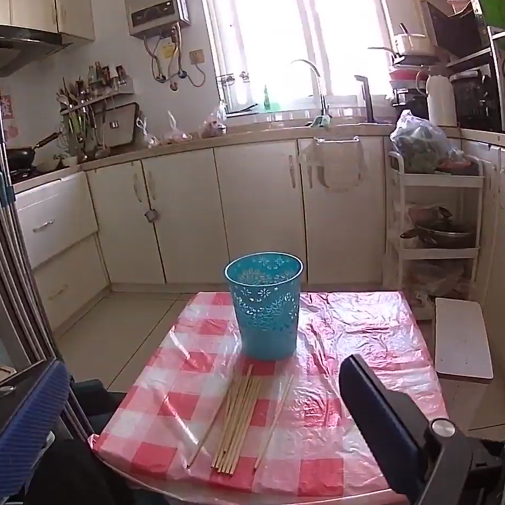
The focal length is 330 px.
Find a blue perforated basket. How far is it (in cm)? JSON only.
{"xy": [259, 310], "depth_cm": 51.7}
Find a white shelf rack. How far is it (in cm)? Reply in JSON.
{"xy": [400, 251], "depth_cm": 109.3}
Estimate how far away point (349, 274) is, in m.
1.445
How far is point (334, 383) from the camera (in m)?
0.478
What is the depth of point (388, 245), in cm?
129.4
